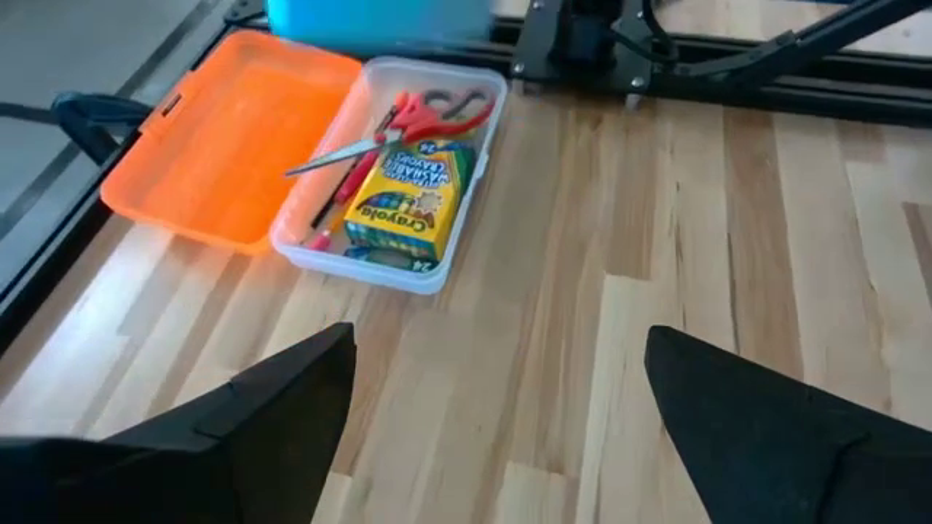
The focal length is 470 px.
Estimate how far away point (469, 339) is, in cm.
33.1
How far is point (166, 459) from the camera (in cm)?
4.7
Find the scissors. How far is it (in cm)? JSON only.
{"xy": [441, 114], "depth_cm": 41.9}
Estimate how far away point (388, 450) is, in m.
0.295
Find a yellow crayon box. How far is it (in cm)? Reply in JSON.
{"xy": [405, 203], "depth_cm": 35.8}
